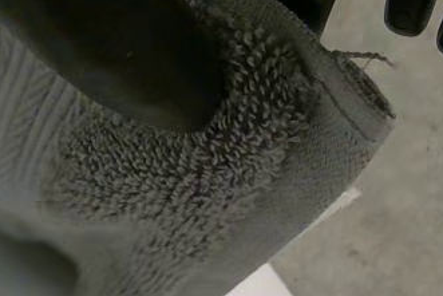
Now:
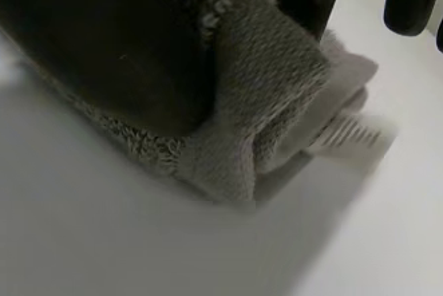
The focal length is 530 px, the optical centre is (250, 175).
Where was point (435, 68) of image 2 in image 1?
out of view
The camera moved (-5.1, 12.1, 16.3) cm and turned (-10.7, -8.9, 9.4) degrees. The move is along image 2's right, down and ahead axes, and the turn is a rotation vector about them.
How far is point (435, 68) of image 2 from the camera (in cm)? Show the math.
Same point in image 1: out of view, so can't triangulate
Depth by eye ≈ 45.5 cm
